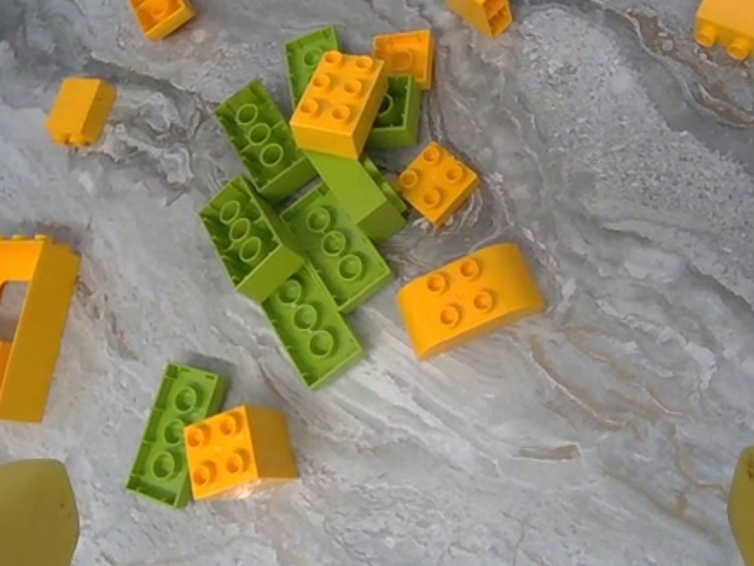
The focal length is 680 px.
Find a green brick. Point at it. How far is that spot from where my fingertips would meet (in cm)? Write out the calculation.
Where the fingertips would meet: pixel (402, 485), depth ≈ 9.3 cm
Green brick: pixel (191, 393), depth ≈ 33.7 cm
Ahead = object depth − fingertip depth = 33.7 − 9.3 = 24.4 cm
Right of the fingertips ≈ -10.3 cm
Down from the fingertips ≈ 4.7 cm
Total distance = √(ahead² + right² + down²) = √(24.4² + (-10.3)² + 4.7²) = 26.9 cm
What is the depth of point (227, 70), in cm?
41.3
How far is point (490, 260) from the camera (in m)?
0.30
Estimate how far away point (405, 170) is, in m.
0.34
